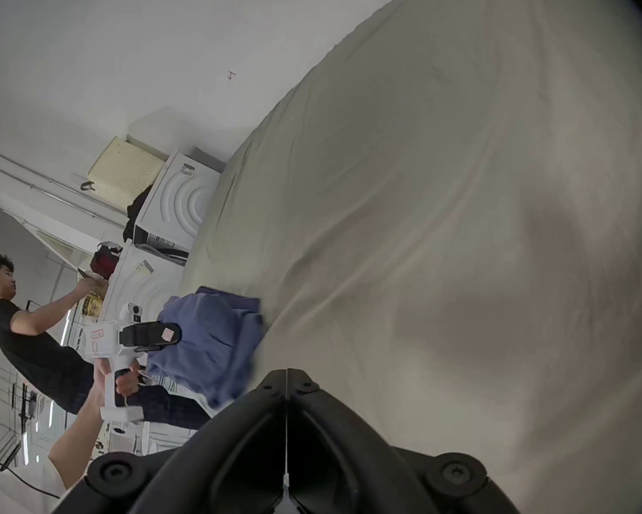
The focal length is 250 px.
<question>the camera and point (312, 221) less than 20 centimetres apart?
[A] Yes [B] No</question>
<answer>B</answer>
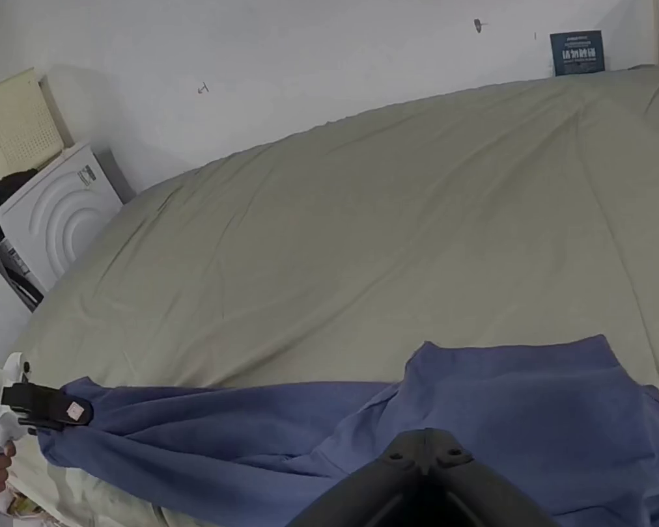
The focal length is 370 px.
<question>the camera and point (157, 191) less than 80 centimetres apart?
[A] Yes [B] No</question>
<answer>B</answer>
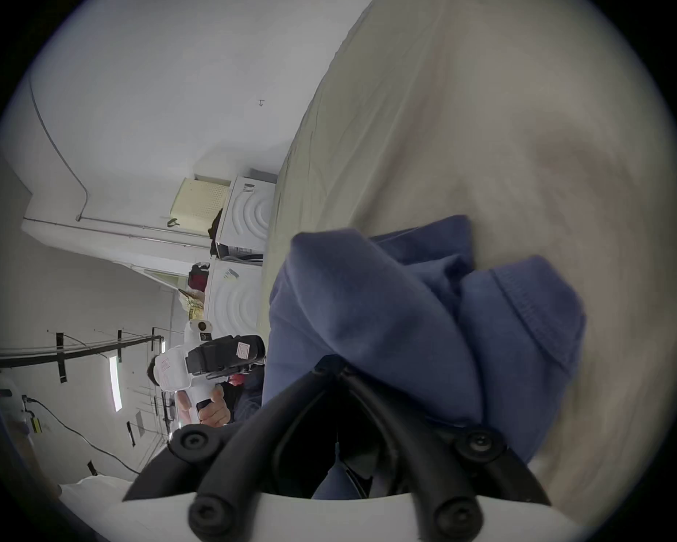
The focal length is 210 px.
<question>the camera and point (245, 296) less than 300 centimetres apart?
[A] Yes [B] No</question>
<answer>A</answer>
